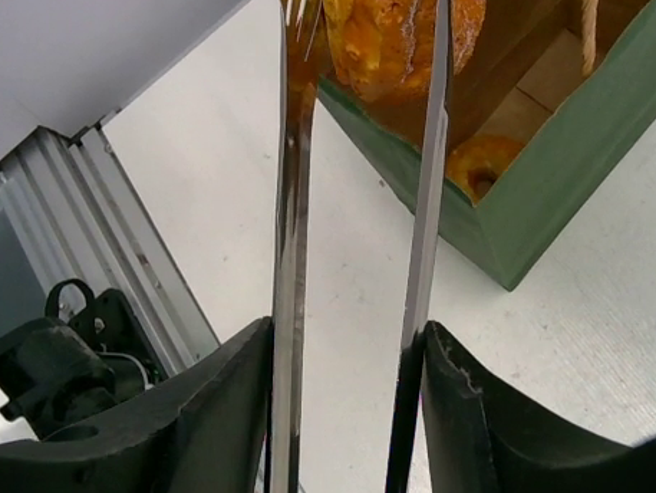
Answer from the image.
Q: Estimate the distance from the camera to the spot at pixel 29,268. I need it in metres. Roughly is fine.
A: About 0.63 m
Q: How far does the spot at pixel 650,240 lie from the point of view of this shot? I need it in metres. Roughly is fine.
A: About 0.42 m
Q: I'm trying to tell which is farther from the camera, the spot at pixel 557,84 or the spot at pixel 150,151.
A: The spot at pixel 150,151
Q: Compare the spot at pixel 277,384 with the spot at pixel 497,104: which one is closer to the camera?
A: The spot at pixel 277,384
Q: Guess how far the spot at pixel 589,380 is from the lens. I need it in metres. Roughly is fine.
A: About 0.41 m
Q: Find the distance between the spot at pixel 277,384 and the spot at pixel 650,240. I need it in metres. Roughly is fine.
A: About 0.39 m
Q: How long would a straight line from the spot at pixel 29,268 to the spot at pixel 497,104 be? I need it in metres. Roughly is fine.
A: About 0.51 m
